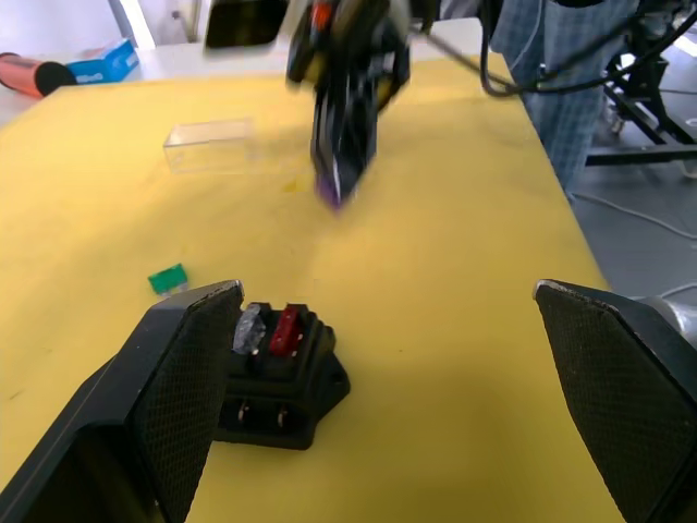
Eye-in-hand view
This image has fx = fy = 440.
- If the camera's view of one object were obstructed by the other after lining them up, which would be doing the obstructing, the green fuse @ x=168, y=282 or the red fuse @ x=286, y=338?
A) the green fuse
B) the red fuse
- B
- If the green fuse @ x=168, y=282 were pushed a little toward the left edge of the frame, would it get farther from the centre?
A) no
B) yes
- B
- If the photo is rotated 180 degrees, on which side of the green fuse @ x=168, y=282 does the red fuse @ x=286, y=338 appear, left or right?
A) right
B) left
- B
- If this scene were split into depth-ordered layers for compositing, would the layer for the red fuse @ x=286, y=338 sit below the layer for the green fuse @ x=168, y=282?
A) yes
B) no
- B
